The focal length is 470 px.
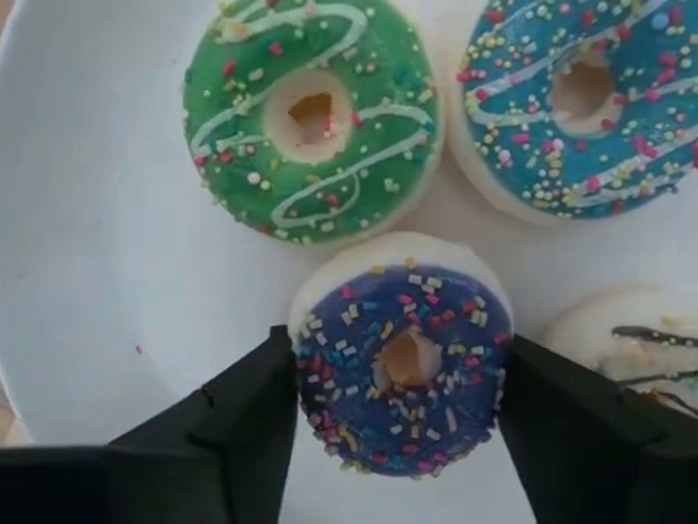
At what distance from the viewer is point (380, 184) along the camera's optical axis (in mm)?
85

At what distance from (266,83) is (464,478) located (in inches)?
3.97

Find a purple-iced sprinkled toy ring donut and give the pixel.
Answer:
[404,366]

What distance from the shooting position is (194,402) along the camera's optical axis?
0.071 meters

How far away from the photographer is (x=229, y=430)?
62 millimetres

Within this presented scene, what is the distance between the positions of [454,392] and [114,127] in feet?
0.284

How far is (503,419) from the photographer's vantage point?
0.314 feet

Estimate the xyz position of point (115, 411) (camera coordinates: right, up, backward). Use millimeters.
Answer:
(-55, -35, -110)

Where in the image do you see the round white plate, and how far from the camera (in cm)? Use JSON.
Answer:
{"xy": [87, 248], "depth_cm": 10.0}

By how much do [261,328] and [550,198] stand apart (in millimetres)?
67

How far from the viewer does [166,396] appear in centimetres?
11.3

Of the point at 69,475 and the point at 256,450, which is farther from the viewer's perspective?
the point at 256,450

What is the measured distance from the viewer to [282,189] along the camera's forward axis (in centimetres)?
8.6

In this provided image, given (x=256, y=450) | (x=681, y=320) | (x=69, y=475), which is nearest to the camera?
(x=69, y=475)

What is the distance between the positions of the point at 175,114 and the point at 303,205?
3.8cm

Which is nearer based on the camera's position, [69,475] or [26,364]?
[69,475]

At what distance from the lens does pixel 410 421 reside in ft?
0.295

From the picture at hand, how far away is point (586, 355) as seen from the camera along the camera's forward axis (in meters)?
0.095

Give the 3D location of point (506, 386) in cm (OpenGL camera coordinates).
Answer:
(3.1, -2.5, -9.4)
